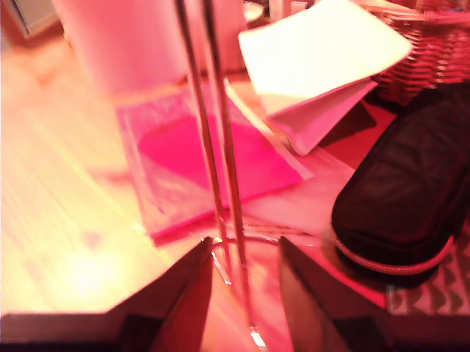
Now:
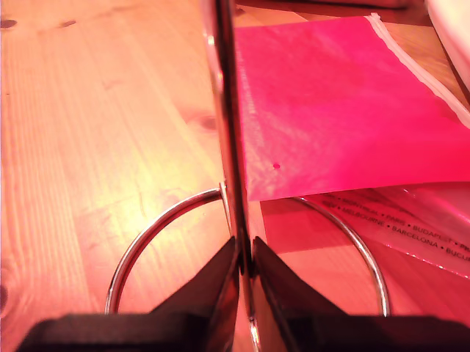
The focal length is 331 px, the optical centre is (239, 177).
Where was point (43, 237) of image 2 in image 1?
[4, 284]
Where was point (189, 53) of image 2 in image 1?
[92, 129]
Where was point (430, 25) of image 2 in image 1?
hidden
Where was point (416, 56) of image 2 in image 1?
[253, 106]
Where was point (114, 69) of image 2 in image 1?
[30, 151]
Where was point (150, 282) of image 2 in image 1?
[88, 291]
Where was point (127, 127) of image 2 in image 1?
[51, 195]
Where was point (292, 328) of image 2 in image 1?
on the gripper
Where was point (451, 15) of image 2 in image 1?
[257, 84]
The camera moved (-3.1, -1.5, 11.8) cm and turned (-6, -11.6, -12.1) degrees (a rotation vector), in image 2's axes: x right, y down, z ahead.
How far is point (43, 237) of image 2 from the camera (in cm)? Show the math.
Match in image 1: (4, 284)
Lens distortion: small
Corrected for the turn = (4, 284) rotated by (6, 11.6, 12.1) degrees = (85, 199)
Shift in x = 85 - 43 = 42 px
Pixels from centre = 85 - 239 = -154 px
Depth = (focal length * move right - pixels from centre * move ahead) / shift = (331 * (-3.1) - (-154) * 11.8) / 42 = (-1026.1 - (-1817.2)) / 42 = 791.1 / 42 = 18.8 cm
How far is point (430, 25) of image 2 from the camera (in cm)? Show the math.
Match in image 1: hidden, so can't triangulate
Depth: about 35.2 cm
